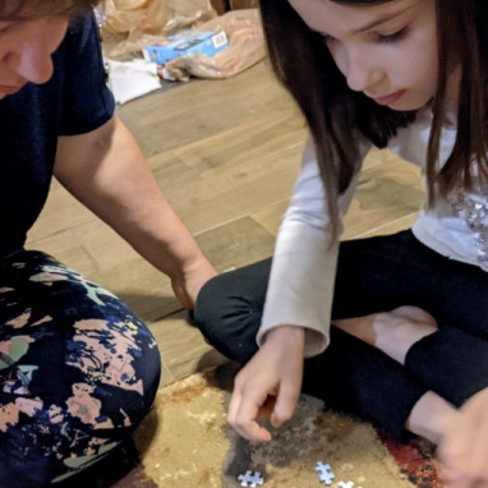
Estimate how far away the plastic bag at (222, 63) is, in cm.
229.9
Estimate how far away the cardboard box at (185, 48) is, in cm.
235.2
